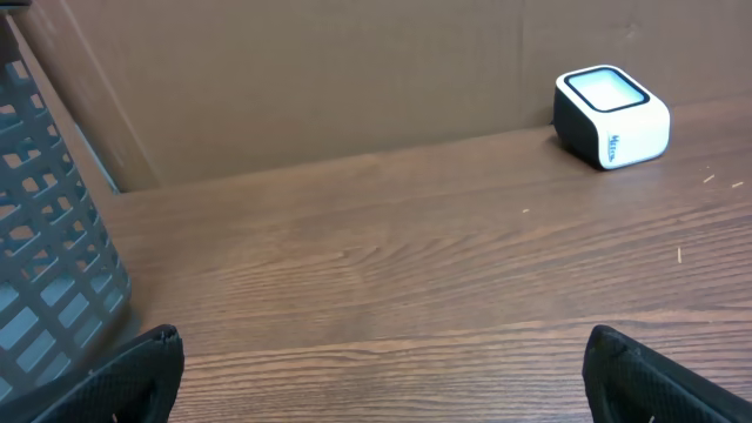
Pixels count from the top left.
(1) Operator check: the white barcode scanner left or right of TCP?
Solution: right
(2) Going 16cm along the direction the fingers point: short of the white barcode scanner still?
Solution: yes
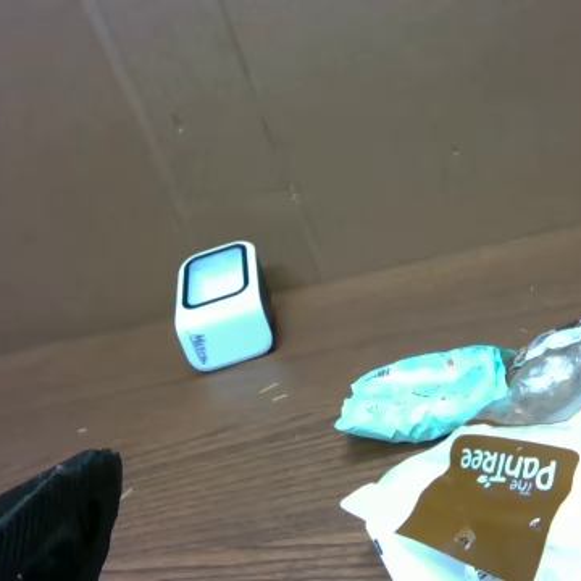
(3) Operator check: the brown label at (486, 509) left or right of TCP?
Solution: right
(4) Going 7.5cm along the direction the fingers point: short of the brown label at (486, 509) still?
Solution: yes
